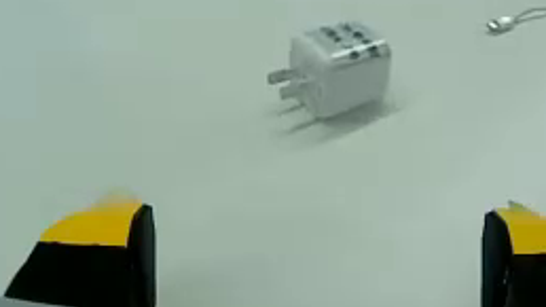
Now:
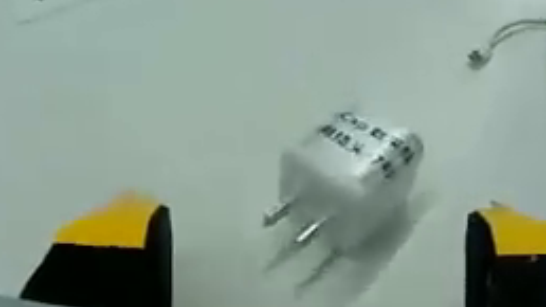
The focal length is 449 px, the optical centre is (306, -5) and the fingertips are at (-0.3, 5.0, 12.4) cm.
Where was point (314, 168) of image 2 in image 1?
[307, 49]
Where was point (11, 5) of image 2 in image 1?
out of view
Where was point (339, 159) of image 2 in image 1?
[327, 47]
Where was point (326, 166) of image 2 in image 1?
[316, 49]
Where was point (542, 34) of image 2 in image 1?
out of view
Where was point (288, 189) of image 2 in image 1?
[291, 66]
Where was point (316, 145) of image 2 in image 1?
[316, 37]
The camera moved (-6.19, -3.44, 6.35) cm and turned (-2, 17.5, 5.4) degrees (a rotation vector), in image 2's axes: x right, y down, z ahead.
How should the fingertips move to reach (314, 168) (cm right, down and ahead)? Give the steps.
Same point in image 1: (307, 49)
Lens distortion: small
Without the rotation = (307, 49) rotated by (2, -17.5, -5.4) degrees = (171, 42)
Parallax in x = 171 - 314 = -143 px
Pixels from centre = 171 - 306 = -135 px
Depth = (focal length × move right - pixels from centre × move ahead) / parallax = (449 × (-6.19) - (-135) × 6.35) / (-143) = (-2779.31 - (-857.25)) / (-143) = -1922.06 / (-143) = 13.4 cm
Right of the camera ≈ 0.3 cm
Down from the camera ≈ 5.4 cm
Offset = (right, down, depth) - fingertips = (0.3, 5.4, 13.4) - (-0.3, 5.0, 12.4) = (0.6, 0.4, 1.0) cm
Between the fingers? maybe
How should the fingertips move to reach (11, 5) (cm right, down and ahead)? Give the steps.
Same point in image 1: out of view, so can't triangulate
Estimated depth ≈ 27.3 cm
Right of the camera ≈ -21.2 cm
Down from the camera ≈ 0.7 cm
Offset = (right, down, depth) - fingertips = (-21.2, 0.7, 27.3) - (-0.3, 5.0, 12.4) = (-20.9, -4.3, 14.9) cm
Between the fingers? no
